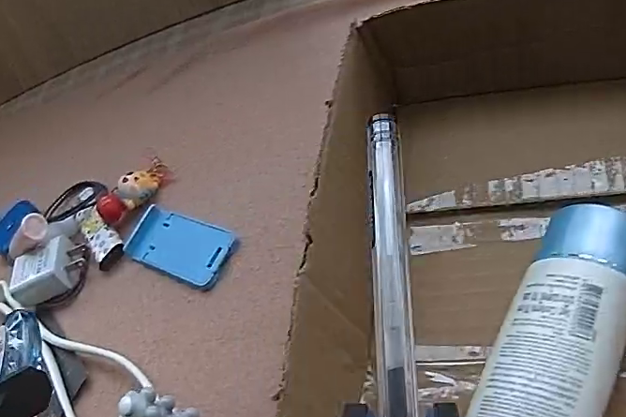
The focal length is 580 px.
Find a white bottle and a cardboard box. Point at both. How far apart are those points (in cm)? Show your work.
White bottle: at (538, 406), depth ≈ 18.5 cm
Cardboard box: at (533, 96), depth ≈ 29.6 cm
Difference across the image ≈ 14.1 cm
Depth difference = 29.6 - 18.5 = 11.1 cm
Distance = √(difference across the image² + depth difference²) = √(14.1² + 11.1²) = 17.9 cm
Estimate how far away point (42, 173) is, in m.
0.432
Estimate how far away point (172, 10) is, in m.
0.473
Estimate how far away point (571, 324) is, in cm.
19.7
